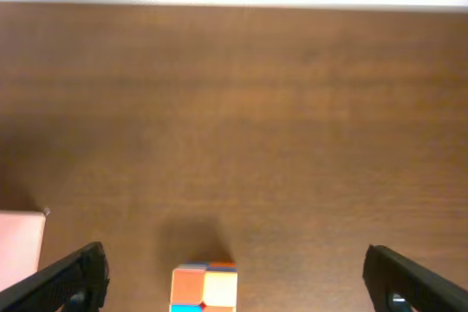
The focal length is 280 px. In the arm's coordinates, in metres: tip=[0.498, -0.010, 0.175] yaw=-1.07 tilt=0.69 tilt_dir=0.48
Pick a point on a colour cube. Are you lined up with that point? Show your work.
Colour cube: pixel (204, 281)
Spot straight below the gripper: (236, 239)
Gap right in the picture ~ -0.025 m
Gap up in the picture ~ -0.029 m
Picture right, in the arm's axes = (cos(yaw), sin(yaw)) = (cos(-1.07), sin(-1.07)) = (0.480, -0.877)
Picture up, in the arm's axes = (-sin(yaw), cos(yaw)) = (0.877, 0.480)
Move = gap right * picture right + gap up * picture up = -0.025 * (0.480, -0.877) + (-0.029) * (0.877, 0.480) = (-0.037, 0.008) m
New position = tip + move = (0.498, -0.010) + (-0.037, 0.008) = (0.461, -0.002) m
Distance to move = sqrt((-0.037)**2 + 0.008**2) = 0.038 m
Lined up (within 0.02 m)? 0.038 >= 0.02, so no
